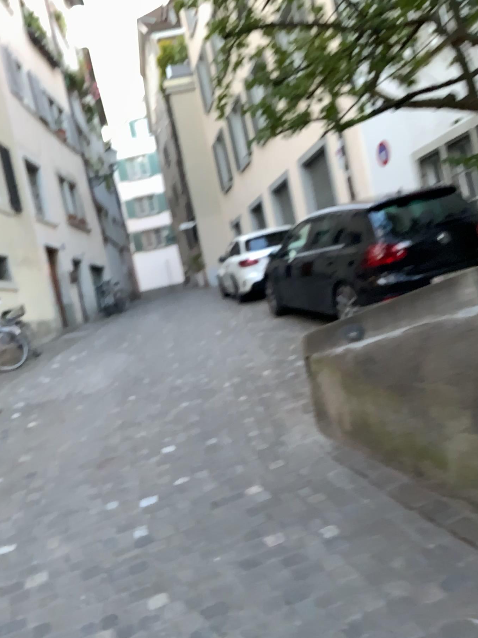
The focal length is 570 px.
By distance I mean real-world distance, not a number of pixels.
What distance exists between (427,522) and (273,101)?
249 centimetres

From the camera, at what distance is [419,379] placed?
263cm

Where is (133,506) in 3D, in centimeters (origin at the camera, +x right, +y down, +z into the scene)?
(-56, 100, 305)

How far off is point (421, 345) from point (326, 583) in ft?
3.60

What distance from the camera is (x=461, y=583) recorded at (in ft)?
6.56

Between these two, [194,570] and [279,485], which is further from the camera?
[279,485]

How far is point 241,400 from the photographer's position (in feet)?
14.4

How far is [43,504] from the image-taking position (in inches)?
131

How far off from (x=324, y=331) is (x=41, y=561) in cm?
191

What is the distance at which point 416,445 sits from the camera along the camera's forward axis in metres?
2.70

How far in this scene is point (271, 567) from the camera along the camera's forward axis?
90.3 inches

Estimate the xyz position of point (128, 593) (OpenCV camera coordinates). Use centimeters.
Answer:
(-45, 112, 233)

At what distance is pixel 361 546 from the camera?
2.30 meters

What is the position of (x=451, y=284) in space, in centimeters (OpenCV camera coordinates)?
(88, -14, 237)

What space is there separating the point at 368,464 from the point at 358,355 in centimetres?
56

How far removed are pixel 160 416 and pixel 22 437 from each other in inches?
47.1

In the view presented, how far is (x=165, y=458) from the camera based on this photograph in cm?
361

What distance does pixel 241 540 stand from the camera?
251 cm

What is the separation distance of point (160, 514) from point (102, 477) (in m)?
0.77
